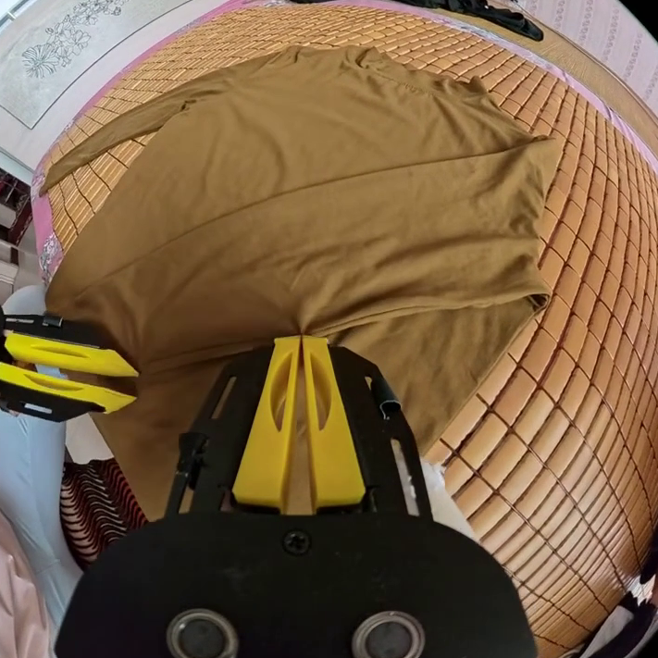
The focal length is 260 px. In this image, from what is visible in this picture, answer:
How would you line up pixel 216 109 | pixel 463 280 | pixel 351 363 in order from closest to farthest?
pixel 351 363
pixel 463 280
pixel 216 109

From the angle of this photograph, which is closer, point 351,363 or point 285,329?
point 351,363

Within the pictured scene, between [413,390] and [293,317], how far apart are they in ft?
0.317

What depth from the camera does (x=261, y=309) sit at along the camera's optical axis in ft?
0.612

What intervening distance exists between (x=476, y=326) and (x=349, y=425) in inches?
5.67

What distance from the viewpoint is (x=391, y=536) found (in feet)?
0.143

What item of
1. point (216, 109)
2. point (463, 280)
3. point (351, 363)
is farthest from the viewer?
point (216, 109)

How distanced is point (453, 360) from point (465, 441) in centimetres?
5.9

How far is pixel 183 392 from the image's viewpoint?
18.2 cm

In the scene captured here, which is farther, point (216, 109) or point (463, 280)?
point (216, 109)

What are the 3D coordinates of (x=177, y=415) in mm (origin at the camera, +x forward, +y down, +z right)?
(179, 70, -122)

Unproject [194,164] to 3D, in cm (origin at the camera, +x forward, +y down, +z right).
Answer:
(22.9, -18.4, -14.2)

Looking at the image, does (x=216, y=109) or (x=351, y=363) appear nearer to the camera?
(x=351, y=363)

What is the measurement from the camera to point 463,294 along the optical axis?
176mm

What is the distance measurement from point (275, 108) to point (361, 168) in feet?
0.475

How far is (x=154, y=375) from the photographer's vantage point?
18.8 cm

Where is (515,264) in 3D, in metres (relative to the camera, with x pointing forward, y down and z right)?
(0.173, -0.051, 0.148)

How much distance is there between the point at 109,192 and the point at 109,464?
1.430 ft

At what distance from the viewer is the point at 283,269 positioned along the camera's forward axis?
191mm

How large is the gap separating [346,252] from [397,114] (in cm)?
19.0

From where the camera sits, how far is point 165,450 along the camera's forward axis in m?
0.175

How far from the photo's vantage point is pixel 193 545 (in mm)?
37

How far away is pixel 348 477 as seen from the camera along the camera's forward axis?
61 millimetres
